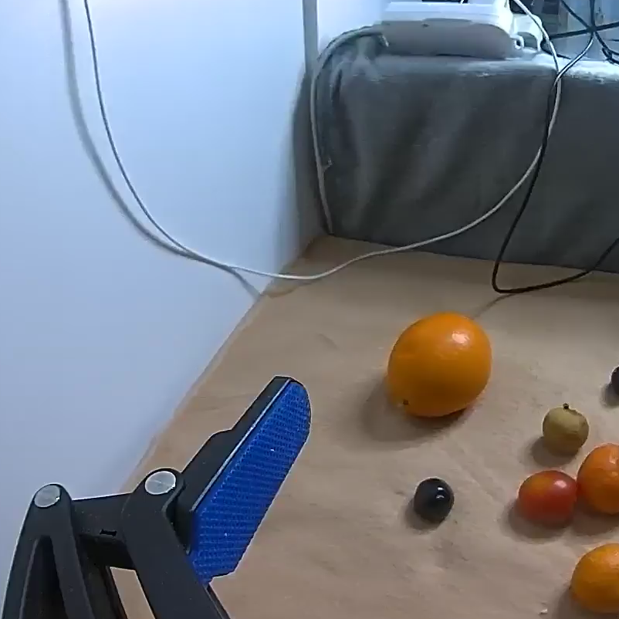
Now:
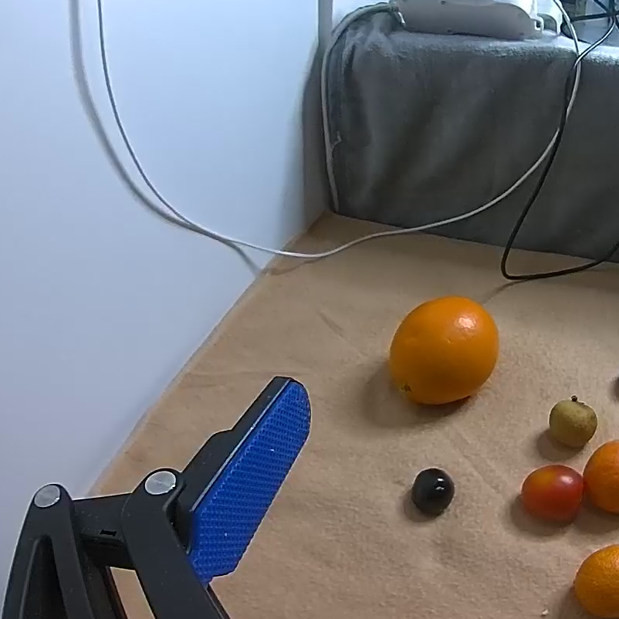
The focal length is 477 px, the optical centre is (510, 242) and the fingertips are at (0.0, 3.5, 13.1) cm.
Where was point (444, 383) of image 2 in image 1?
[440, 396]
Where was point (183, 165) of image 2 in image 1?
[179, 195]
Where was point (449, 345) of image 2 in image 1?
[443, 359]
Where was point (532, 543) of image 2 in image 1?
[530, 545]
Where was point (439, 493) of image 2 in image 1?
[439, 501]
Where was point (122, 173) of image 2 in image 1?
[120, 203]
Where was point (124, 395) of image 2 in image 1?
[131, 421]
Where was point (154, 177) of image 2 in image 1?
[152, 207]
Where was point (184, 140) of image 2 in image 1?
[179, 170]
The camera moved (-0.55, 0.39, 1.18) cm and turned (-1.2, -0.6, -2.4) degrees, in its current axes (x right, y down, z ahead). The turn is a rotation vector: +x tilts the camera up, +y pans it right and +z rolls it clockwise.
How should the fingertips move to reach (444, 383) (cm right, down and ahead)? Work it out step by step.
Match in image 1: (440, 396)
Lens distortion: small
With the camera's turn undone = (440, 396) rotated by (1.2, 0.6, 2.4) degrees = (439, 382)
Shift in x = 439 - 444 = -5 px, too small to triangulate
Depth ≈ 26.9 cm
Right of the camera ≈ -3.9 cm
Down from the camera ≈ 8.3 cm
From the fingertips = (right, down, depth) - fingertips = (-3.9, 8.3, 26.9) - (0.0, 3.5, 13.1) = (-3.9, 4.8, 13.8) cm
Between the fingers? no
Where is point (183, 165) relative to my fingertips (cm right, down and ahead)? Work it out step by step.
Match in image 1: (179, 195)
Lens distortion: too large to triangulate
Depth ≈ 25.9 cm
Right of the camera ≈ -21.7 cm
Down from the camera ≈ -5.1 cm
From the fingertips = (right, down, depth) - fingertips = (-21.7, -5.1, 25.9) - (0.0, 3.5, 13.1) = (-21.7, -8.6, 12.8) cm
Between the fingers? no
